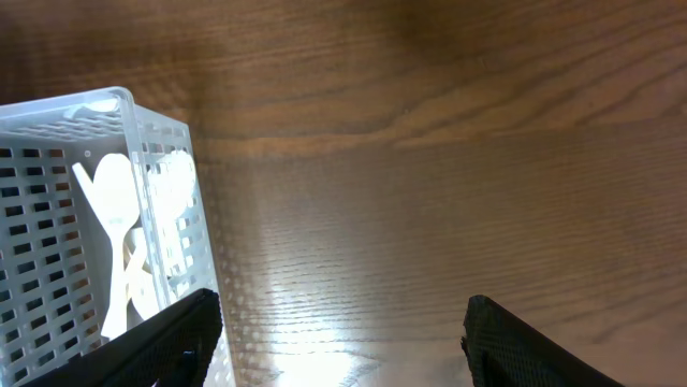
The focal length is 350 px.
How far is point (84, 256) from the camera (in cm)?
28.7
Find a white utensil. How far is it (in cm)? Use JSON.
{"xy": [111, 189], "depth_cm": 27.1}
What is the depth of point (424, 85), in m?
0.272
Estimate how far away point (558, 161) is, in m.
0.272
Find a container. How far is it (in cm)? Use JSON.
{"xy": [60, 130], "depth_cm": 24.3}
